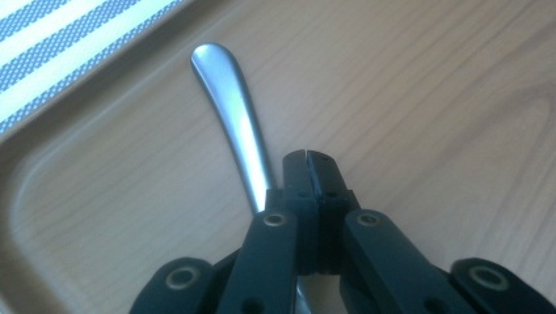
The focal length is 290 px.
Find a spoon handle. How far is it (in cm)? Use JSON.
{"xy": [232, 124], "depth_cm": 11.6}
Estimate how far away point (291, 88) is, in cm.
12.5
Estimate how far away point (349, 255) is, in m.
0.07
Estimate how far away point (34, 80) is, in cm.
12.3
